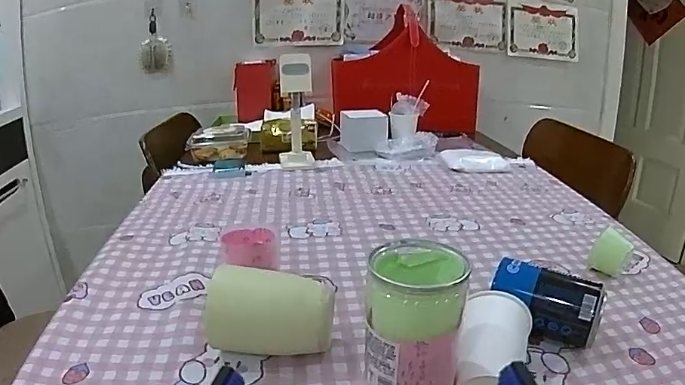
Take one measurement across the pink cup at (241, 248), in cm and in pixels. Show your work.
Real size ≈ 5.9 cm
Endpoints: (222, 248), (277, 248)
Size in pixels = 277 − 222 = 55 px
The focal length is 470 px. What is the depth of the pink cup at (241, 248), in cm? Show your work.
Depth = focal length × real size / size in pixels = 470 × 5.9 / 55 = 50.4 cm
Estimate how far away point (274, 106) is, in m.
1.266
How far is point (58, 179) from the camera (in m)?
1.363
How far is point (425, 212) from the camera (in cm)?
74.0
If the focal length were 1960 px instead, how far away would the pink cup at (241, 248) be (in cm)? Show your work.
Depth = focal length × real size / size in pixels = 1960 × 5.9 / 55 = 210.3 cm
